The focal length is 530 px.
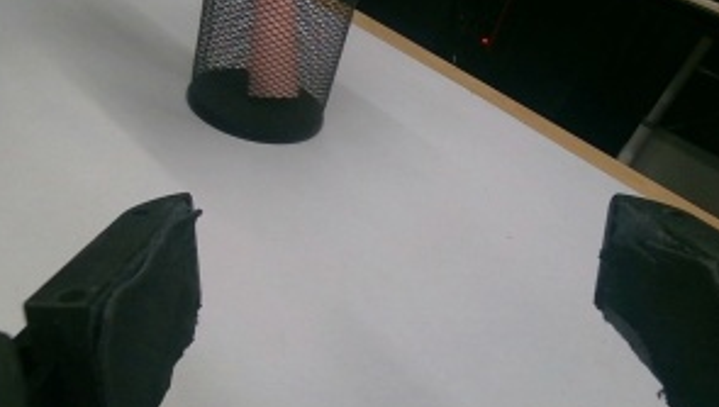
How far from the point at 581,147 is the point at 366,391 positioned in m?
0.379

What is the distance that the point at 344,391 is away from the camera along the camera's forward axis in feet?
0.606

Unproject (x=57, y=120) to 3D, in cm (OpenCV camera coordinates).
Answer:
(-14.9, -4.1, 25.6)

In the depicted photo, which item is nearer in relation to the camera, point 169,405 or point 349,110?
point 169,405

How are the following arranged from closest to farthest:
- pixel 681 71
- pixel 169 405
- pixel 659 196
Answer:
1. pixel 169 405
2. pixel 659 196
3. pixel 681 71

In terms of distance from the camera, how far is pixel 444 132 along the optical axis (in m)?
0.380

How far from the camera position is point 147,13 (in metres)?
0.392

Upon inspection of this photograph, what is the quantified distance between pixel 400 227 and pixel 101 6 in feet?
0.923

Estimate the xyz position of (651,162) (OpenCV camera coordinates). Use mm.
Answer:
(873, -124, 1585)

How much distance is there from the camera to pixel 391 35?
1.898 feet

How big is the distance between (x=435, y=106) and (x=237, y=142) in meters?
0.182

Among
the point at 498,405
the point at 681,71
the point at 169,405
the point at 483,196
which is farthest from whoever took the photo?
the point at 681,71

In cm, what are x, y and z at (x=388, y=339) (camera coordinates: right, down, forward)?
(1.1, 5.3, 20.9)

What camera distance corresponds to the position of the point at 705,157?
4.897 feet

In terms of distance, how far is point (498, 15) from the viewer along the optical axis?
6.256ft

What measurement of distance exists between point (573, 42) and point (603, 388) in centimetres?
160.0

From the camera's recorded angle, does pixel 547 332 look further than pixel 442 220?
No

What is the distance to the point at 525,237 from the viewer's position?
29.8 cm

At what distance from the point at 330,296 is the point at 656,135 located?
1.620 metres

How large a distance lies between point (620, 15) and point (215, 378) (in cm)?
164.2

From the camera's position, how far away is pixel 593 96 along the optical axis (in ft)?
5.345

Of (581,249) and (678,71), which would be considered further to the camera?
(678,71)

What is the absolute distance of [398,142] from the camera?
0.346 meters
